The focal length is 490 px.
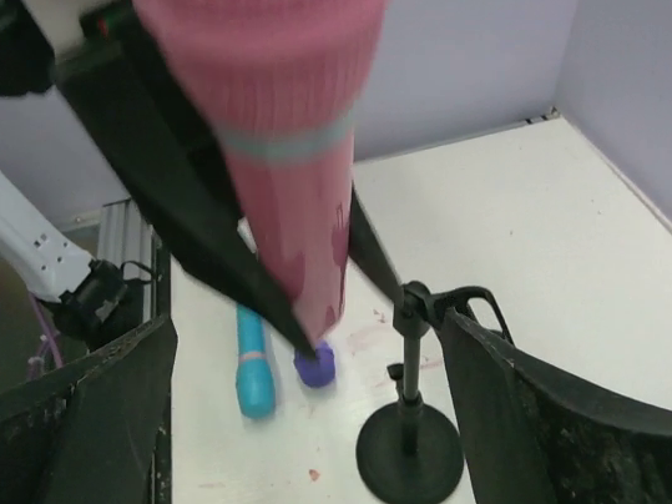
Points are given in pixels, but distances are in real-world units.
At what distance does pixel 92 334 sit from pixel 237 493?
0.870ft

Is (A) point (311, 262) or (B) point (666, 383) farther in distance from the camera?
(B) point (666, 383)

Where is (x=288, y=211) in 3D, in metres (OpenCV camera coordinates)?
(-0.013, -0.011, 0.131)

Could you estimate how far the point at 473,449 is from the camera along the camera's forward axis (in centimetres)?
11.8

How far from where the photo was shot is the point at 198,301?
70.1cm

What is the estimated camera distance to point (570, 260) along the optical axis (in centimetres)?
67.2

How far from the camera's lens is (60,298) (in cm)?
54.8

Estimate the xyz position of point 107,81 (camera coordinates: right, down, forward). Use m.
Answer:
(-0.065, -0.048, 0.137)

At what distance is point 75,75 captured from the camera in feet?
0.436

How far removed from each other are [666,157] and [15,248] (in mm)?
826

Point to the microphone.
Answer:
[289,147]

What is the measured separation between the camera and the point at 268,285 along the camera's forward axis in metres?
0.165

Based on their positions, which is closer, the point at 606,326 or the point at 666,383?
the point at 666,383

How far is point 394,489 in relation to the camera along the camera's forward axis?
0.498m

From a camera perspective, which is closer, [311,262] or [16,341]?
[311,262]

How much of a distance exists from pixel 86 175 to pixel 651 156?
0.877 meters

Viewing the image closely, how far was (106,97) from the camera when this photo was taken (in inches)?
5.48
